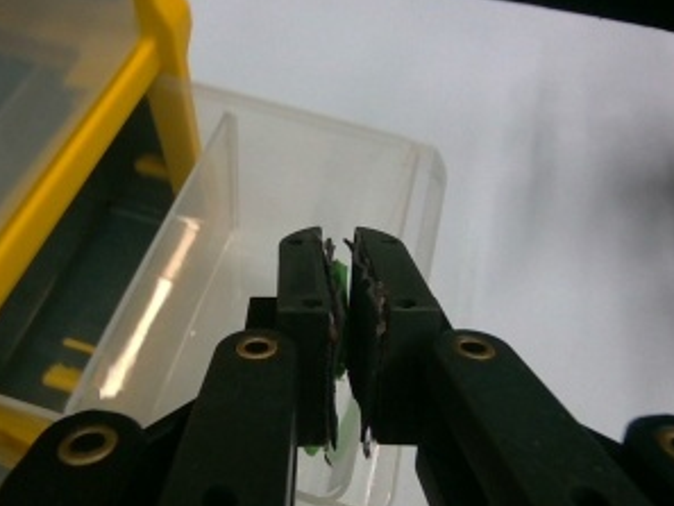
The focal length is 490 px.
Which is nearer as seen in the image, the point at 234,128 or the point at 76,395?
the point at 76,395

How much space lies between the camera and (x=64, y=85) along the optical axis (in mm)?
128

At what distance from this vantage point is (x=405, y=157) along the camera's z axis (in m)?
0.170

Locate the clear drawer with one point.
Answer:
(321, 196)

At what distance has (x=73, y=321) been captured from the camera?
0.203m

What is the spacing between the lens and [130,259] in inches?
8.76

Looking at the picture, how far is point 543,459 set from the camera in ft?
0.180

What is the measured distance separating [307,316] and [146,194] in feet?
0.592

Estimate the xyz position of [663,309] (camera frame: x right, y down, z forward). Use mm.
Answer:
(167, 29, 269)

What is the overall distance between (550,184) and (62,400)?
0.284 metres

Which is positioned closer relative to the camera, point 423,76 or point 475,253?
point 475,253

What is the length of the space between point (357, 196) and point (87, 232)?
5.09 inches

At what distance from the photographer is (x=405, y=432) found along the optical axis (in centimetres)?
8.0

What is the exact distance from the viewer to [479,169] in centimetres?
30.8

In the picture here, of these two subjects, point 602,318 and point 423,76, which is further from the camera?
point 423,76

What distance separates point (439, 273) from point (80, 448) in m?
0.223

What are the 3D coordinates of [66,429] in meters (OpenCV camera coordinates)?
(-0.034, 0.022, 0.058)

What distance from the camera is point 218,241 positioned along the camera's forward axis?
0.762 feet
